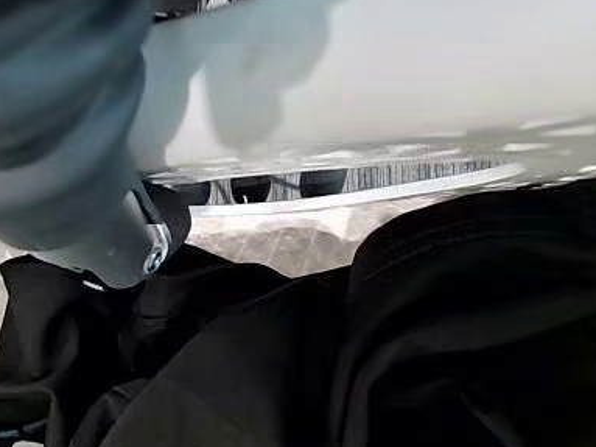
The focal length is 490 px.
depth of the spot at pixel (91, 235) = 7.5 cm
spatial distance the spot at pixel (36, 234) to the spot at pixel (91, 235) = 0.9 cm
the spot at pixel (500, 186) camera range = 11.7 cm
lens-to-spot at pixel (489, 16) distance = 6.0 cm
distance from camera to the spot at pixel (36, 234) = 6.7 cm
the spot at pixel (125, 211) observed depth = 7.4 cm
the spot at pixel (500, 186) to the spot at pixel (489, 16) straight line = 6.3 cm
